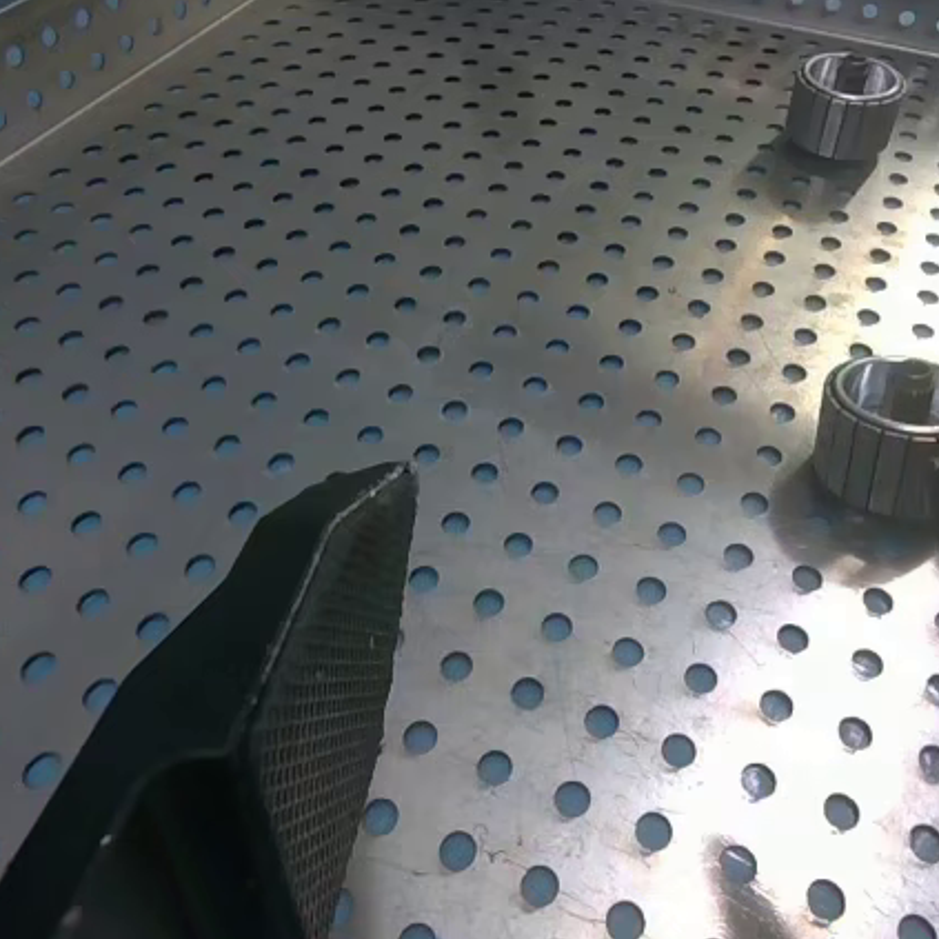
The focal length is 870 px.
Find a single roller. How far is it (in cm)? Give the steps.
Location: (851, 103)
Edges: (832, 162), (858, 56)
Apparent span = √((858 - 832)² + (162 - 56)²) = 109 px
Real span ≈ 3.6 cm
Distance = focal length × real span / apparent span = 870 × 3.6 / 109 = 28.7 cm
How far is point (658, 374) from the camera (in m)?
0.223
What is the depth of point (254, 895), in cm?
6.2
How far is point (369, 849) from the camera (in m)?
0.144
